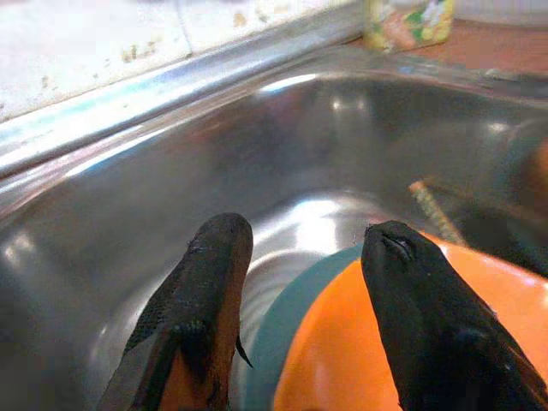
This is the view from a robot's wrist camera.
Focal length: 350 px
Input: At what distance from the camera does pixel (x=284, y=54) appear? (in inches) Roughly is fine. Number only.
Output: 14
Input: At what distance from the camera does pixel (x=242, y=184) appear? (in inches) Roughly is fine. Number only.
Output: 13
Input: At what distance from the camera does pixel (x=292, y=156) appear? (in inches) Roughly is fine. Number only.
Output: 13
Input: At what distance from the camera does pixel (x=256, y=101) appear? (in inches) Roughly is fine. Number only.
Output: 12
